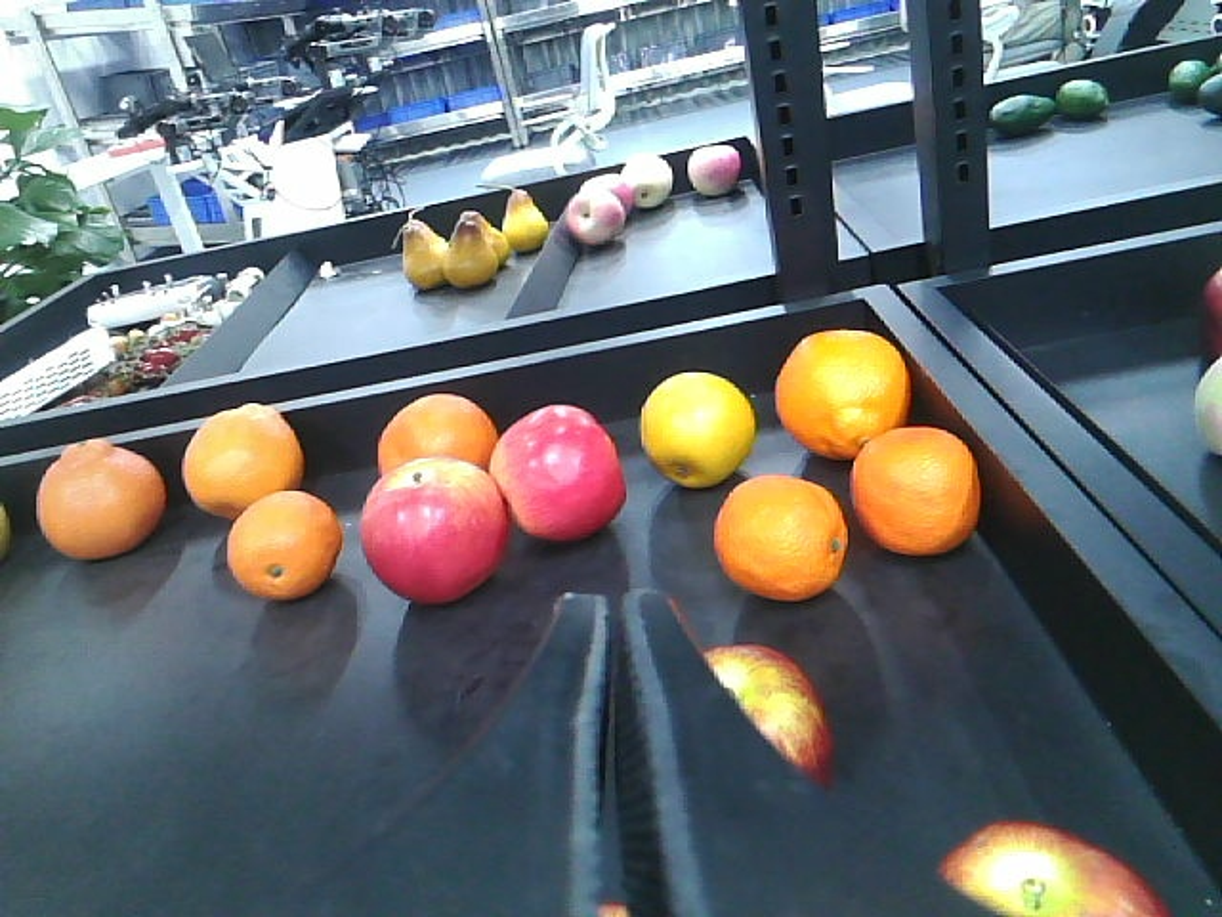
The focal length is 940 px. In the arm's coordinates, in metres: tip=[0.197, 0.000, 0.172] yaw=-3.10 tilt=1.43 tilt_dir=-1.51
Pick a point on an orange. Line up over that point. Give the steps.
Orange: pixel (778, 530)
Going straight down, the gripper lands: below the image
Offset right in the image: about 0.063 m
Offset up in the image: about 0.337 m
Image right, in the arm's axes = (cos(yaw), sin(yaw)) = (cos(-3.10), sin(-3.10)) = (-0.999, -0.042)
Image up, in the arm's axes = (-sin(yaw), cos(yaw)) = (0.042, -0.999)
Move = offset right * image right + offset up * image up = 0.063 * (-0.999, -0.042) + 0.337 * (0.042, -0.999) = (-0.049, -0.339) m
Target = tip + move = (0.197, 0.000) + (-0.049, -0.339) = (0.148, -0.339) m
Distance to move = sqrt((-0.049)^2 + (-0.339)^2) = 0.343 m
Lined up to begin with (within 0.02 m)? 0.343 >= 0.02, so no
